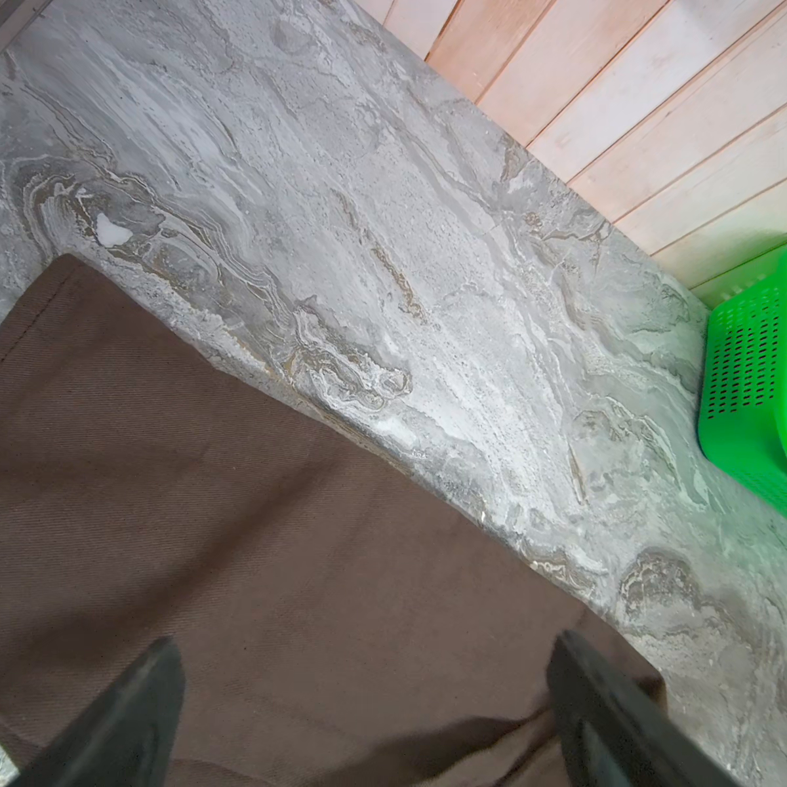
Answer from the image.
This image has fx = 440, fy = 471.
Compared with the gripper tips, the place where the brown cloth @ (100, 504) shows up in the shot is higher.
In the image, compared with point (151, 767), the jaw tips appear higher.
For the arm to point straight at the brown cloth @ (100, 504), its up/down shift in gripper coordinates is 7.0 cm down.
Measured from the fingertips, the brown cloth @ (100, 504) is 21.6 cm away.
